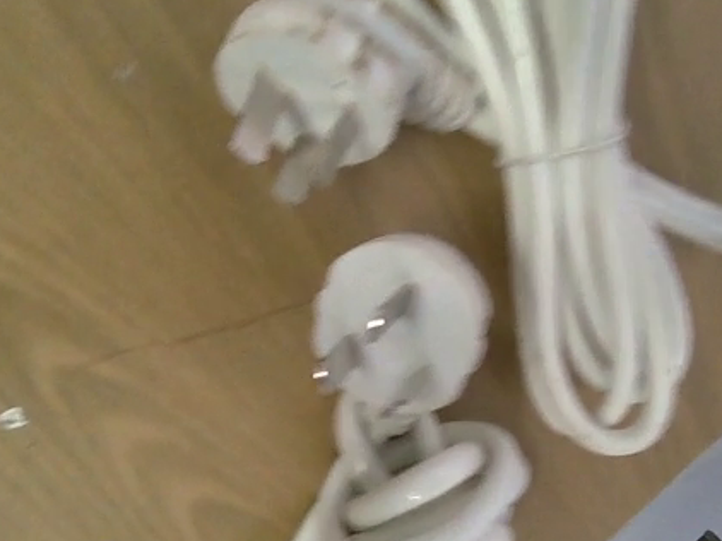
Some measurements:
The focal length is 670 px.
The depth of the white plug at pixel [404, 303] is 5 inches.
